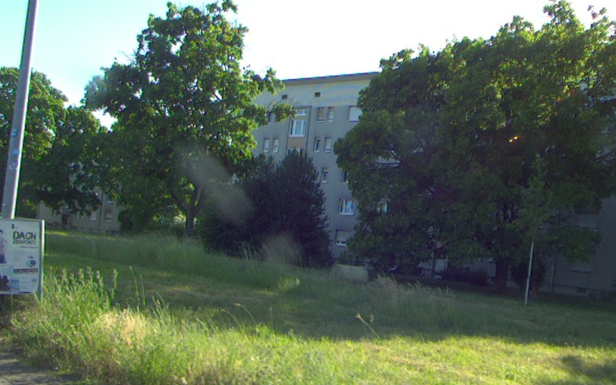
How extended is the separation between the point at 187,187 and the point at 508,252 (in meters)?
14.7

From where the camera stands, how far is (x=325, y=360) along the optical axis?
278 inches

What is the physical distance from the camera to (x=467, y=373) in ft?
23.6

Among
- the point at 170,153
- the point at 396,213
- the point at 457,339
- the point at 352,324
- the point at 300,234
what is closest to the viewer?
the point at 457,339

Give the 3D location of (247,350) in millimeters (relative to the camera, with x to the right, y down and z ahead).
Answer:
(-654, 1669, 6857)

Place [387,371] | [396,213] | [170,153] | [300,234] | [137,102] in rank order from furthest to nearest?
1. [300,234]
2. [396,213]
3. [137,102]
4. [170,153]
5. [387,371]

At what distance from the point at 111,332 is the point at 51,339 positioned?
2.01 feet

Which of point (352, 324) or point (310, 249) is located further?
point (310, 249)

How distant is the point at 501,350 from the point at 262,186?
35482 mm

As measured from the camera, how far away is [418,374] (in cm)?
678

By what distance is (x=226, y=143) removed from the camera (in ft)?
95.4

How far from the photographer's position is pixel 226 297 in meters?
13.4

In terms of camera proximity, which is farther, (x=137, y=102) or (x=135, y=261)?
(x=137, y=102)

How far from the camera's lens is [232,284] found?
1661cm

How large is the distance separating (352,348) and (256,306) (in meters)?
4.46

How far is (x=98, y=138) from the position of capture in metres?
70.2

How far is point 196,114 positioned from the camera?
32.7 metres

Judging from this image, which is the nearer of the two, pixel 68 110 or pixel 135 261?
pixel 135 261

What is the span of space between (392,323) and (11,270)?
277 inches

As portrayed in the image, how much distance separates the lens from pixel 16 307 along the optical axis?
26.4 feet

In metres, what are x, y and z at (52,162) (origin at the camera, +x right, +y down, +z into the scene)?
(-25.45, -2.77, 66.13)

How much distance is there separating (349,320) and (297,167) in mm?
32698

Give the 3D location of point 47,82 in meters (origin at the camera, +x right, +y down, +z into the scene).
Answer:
(-27.98, -11.14, 72.02)
